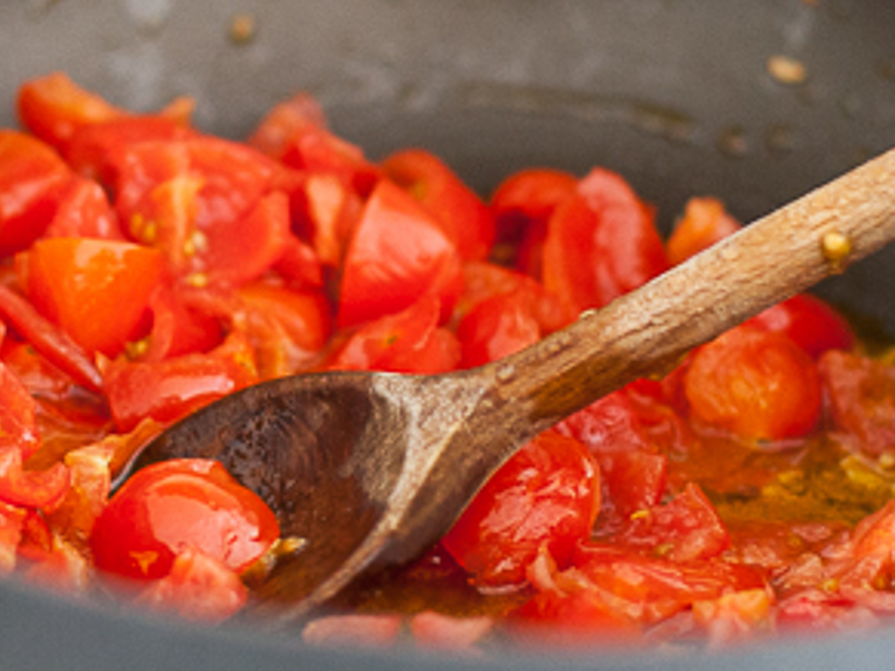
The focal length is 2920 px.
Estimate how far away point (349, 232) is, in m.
0.48
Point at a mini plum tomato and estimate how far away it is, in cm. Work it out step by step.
Pixel: (179, 521)
Opposite edges: (93, 530), (272, 512)
Size in the image = sqrt((272 - 93)^2 + (530 - 512)^2) = 180 px
Actual size: about 2.5 cm
Distance = focal length * actual size / size in the image = 2920 * 2.5 / 180 = 40.6 cm
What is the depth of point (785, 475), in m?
0.45
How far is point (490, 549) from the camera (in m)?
0.42
